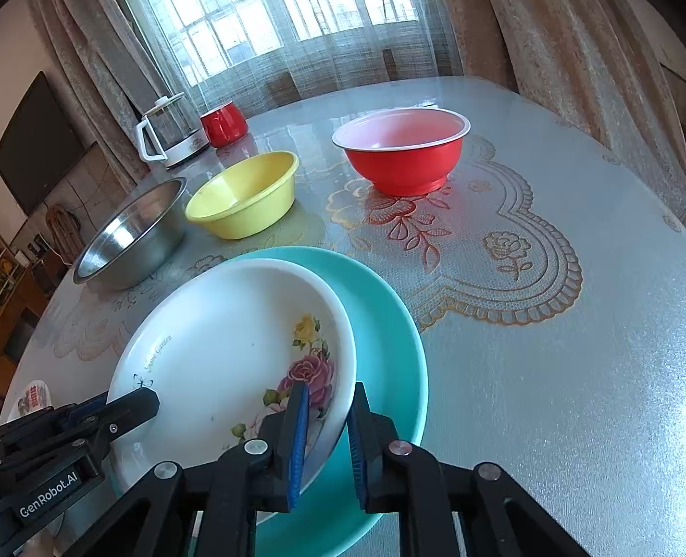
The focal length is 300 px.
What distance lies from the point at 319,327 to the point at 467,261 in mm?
105

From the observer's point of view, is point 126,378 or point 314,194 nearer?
point 126,378

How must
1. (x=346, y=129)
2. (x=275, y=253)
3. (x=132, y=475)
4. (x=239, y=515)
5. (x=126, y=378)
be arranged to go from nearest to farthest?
(x=239, y=515)
(x=132, y=475)
(x=126, y=378)
(x=275, y=253)
(x=346, y=129)

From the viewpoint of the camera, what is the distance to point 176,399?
15.0 centimetres

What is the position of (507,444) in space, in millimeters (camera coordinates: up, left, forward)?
(-71, -76, 102)

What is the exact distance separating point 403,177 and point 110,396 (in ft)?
0.850

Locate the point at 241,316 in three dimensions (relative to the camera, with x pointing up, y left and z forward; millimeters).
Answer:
(-24, 65, 179)

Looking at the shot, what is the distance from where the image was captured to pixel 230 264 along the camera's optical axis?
181mm

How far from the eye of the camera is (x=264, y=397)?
0.144m

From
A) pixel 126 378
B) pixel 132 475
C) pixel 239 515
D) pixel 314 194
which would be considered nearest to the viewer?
pixel 239 515

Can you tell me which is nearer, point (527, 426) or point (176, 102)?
point (527, 426)

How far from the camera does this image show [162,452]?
123 mm

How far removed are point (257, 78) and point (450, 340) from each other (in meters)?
1.128

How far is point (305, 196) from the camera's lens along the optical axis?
0.292m

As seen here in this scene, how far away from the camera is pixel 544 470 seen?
0.087 metres

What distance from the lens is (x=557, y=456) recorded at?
0.089m

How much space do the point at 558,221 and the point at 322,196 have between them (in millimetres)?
216

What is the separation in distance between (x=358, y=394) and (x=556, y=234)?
0.624ft

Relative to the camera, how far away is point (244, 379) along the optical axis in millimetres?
154

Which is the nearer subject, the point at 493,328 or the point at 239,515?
the point at 239,515

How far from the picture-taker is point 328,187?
29.3 cm

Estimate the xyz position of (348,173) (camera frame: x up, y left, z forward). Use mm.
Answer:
(114, -7, 305)

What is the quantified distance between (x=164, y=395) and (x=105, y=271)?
15.9 centimetres
